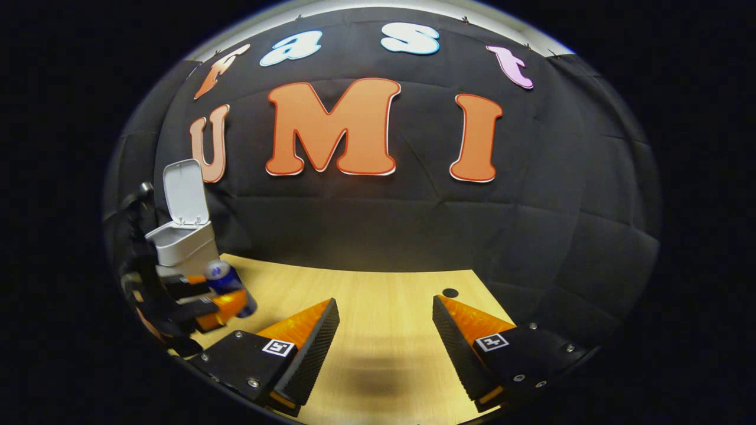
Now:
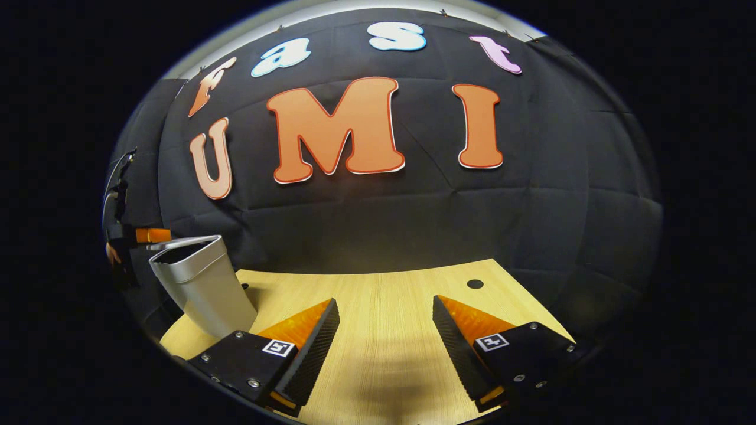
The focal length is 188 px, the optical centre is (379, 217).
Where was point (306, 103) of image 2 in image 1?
[307, 98]
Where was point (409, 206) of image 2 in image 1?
[394, 211]
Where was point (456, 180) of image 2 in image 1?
[444, 191]
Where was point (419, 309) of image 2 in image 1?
[395, 311]
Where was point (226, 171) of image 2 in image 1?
[221, 156]
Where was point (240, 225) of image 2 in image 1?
[229, 211]
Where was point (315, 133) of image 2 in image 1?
[310, 129]
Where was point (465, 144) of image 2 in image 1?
[458, 155]
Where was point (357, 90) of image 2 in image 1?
[358, 89]
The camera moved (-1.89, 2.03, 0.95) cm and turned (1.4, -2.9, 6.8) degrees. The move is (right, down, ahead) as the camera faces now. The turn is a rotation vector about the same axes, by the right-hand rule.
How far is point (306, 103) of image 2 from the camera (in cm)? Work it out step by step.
Match in image 1: (307, 98)
Lens distortion: too large to triangulate
Estimated depth ≈ 40.9 cm
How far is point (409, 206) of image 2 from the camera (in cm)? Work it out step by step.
Match in image 1: (394, 211)
Lens distortion: small
Corrected for the turn = (394, 211) rotated by (-1.4, 2.9, -6.8) degrees = (403, 213)
Disparity in y = 213 − 206 = 7 px, too small to triangulate
Estimated depth ≈ 54.2 cm
